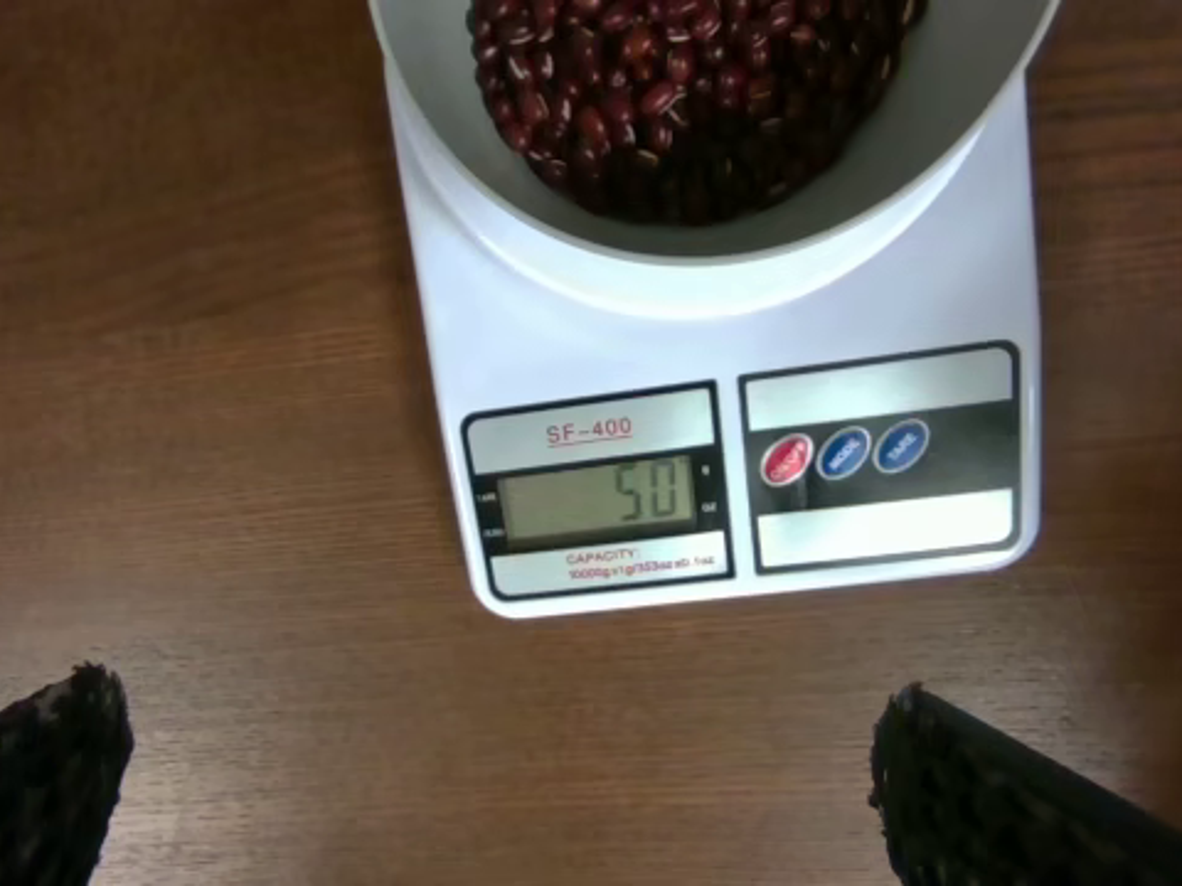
Input: Is a gripper opening of 40 mm wide enough to fit around the display at column 621, row 500? True or false?
Output: true
Input: The camera is staying still. Which way should the small white rectangular digital scale at column 779, row 451 move so it's centred from side to side in the photo?
Output: left
